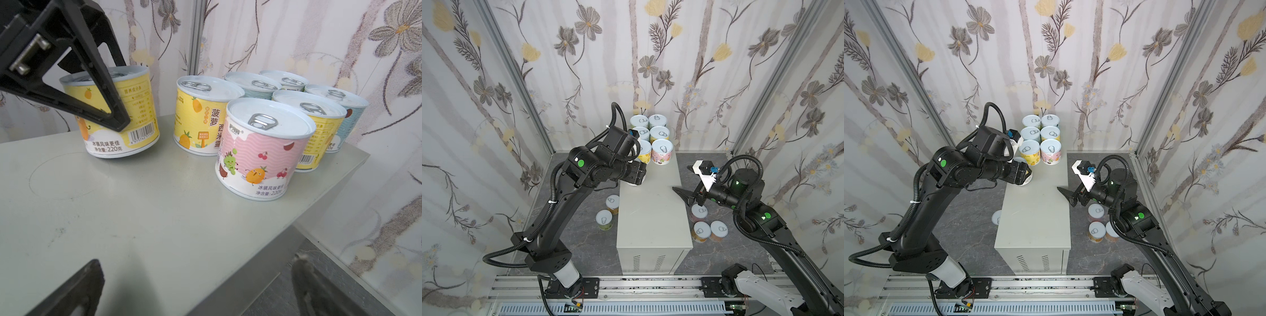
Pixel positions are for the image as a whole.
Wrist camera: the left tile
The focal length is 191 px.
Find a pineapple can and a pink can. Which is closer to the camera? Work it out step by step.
Pineapple can: at (197, 117), depth ≈ 19.5 cm
Pink can: at (262, 146), depth ≈ 14.5 cm
Comparison: 14.5 < 19.5
Closer: pink can
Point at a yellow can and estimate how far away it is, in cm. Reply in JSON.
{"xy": [136, 96], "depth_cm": 16.2}
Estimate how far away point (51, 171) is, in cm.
16.8
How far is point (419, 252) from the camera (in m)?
0.431
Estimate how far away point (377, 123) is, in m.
0.437
